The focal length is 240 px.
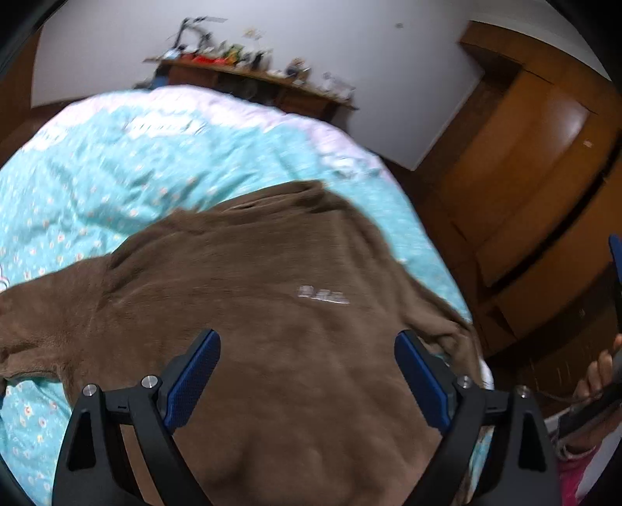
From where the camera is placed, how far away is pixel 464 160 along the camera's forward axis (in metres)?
1.696

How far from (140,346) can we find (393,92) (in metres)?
2.946

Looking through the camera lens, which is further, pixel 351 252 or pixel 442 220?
pixel 442 220

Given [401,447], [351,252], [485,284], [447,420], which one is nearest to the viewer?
[447,420]

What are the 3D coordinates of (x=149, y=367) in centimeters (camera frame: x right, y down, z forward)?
(-17.8, 12.0, 20.7)

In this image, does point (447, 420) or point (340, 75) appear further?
point (340, 75)

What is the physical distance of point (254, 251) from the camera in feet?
1.012

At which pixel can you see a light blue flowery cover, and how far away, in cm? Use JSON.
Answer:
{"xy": [116, 175], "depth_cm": 31.3}

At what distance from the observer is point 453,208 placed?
1.829m

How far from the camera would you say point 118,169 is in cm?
31.8

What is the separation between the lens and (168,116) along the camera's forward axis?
0.531m

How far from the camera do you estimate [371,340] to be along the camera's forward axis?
32.2cm

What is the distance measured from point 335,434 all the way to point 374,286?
0.763 ft

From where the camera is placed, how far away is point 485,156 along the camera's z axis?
1.474 m

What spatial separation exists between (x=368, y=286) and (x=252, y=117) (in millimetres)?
681

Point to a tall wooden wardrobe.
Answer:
(524,175)

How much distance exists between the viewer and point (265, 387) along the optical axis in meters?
0.242

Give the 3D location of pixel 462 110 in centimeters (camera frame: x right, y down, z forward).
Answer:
(204.4, -197.7, 213.5)

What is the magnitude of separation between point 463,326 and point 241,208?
0.464 m
